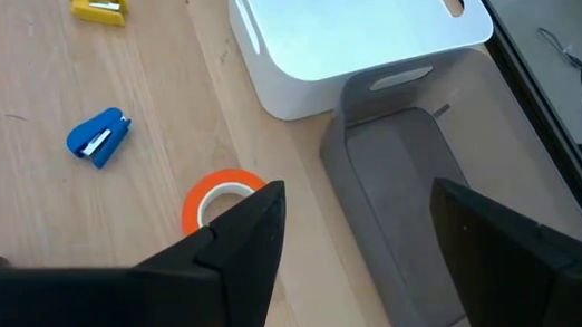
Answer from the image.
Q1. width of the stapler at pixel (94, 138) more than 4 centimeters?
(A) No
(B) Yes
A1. A

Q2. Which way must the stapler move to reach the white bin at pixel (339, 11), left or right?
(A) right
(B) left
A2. A

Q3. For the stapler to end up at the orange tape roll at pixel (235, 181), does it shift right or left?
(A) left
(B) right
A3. B

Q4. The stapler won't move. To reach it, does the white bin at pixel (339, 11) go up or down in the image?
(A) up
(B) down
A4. B

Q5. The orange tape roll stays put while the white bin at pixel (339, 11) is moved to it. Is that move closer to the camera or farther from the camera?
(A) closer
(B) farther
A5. A

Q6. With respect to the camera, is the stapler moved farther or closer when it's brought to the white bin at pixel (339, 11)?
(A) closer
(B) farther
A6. B

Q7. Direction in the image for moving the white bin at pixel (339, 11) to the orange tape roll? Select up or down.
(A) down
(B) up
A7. A

